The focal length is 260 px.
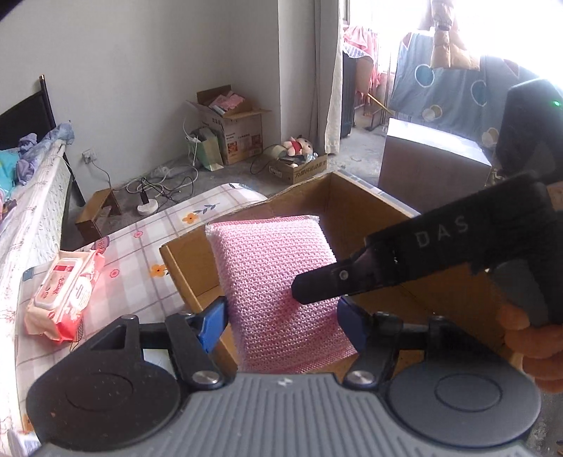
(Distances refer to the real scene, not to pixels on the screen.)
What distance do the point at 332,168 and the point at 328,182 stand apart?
1.318 metres

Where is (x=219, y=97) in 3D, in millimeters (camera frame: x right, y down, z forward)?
(-455, -992, 1599)

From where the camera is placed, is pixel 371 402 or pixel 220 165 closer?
pixel 371 402

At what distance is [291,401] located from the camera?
54 millimetres

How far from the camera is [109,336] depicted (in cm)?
7.4

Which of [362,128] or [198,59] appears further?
[362,128]

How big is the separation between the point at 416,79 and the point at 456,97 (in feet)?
1.359

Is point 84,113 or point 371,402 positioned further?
point 84,113

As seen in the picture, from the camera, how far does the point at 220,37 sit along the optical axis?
4.692 ft

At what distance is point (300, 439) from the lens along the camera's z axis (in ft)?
0.136

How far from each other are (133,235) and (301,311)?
47.7 cm

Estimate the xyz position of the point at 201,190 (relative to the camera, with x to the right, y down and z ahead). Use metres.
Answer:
(-0.500, -0.299, 1.493)

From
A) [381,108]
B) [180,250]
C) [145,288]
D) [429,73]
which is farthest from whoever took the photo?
[381,108]

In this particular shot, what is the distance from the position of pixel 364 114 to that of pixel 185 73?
1.710 metres

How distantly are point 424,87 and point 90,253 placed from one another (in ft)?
8.089

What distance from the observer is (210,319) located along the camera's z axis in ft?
0.358

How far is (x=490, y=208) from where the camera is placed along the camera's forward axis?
66 millimetres

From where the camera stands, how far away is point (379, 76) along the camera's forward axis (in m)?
2.127

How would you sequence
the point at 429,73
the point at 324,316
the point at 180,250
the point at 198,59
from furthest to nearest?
the point at 429,73
the point at 198,59
the point at 180,250
the point at 324,316

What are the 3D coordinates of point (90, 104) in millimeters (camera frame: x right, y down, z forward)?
(-1255, -872, 1174)

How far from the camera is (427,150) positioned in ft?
3.401

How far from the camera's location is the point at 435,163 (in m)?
1.058

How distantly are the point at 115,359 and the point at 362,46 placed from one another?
9.076ft
